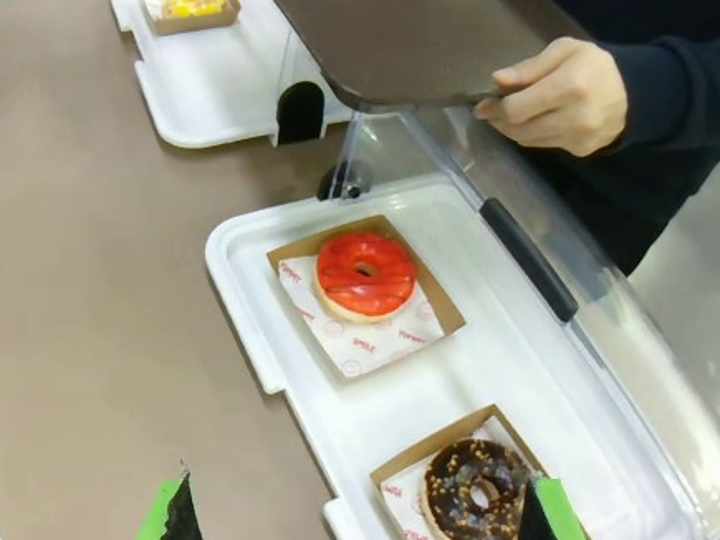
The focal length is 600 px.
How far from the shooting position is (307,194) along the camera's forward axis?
630 millimetres

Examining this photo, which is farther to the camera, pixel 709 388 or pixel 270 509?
pixel 709 388

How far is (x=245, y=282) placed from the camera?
0.530 m

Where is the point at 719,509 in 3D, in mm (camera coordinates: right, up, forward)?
(328, -208, 443)

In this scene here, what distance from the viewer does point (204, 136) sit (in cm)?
62.1

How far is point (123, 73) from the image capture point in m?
0.712

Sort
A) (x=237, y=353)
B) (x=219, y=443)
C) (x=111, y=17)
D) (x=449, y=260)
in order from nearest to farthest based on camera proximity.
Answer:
(x=219, y=443), (x=237, y=353), (x=449, y=260), (x=111, y=17)

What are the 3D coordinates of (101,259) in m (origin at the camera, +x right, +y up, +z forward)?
(-0.244, 0.014, 0.533)

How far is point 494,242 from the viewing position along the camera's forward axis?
0.626 m

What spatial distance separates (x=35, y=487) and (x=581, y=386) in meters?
0.487

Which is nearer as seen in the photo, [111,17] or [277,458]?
[277,458]

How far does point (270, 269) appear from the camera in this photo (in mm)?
548

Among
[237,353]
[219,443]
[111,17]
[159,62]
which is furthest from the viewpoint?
[111,17]

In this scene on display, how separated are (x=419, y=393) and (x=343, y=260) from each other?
13.5 cm

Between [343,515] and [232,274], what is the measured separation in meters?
0.229

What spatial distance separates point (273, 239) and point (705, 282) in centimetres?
208.0

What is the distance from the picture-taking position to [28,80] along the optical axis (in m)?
0.682

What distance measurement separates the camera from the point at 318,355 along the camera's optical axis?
0.507 meters

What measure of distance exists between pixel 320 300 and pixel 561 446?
25.3cm

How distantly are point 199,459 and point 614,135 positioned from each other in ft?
1.336

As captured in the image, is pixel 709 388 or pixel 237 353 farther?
pixel 709 388

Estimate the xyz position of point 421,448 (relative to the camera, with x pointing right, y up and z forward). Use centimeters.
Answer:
(4.7, -13.5, 44.3)

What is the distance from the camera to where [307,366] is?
495 millimetres
